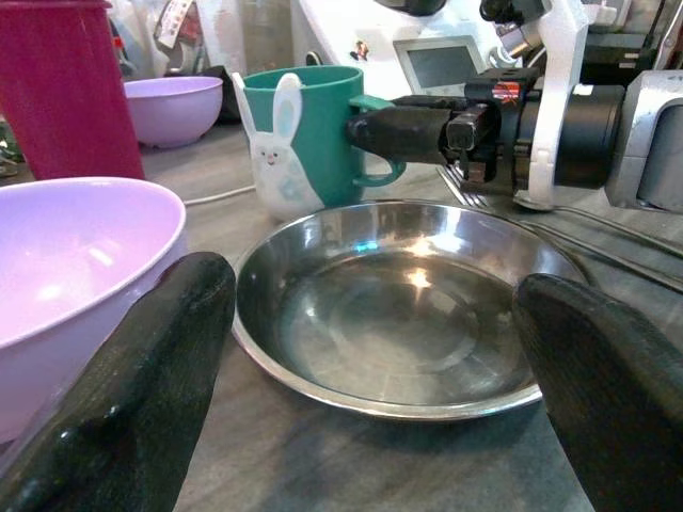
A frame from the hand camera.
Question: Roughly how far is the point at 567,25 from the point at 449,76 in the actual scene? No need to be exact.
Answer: 36 centimetres.

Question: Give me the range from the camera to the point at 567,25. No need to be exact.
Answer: 18 centimetres.

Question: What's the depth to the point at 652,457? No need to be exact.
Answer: 6 centimetres.

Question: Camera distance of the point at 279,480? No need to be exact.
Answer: 14 centimetres.

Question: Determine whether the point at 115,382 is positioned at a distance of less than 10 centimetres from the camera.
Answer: Yep.

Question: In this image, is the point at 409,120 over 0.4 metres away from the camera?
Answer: Nope.

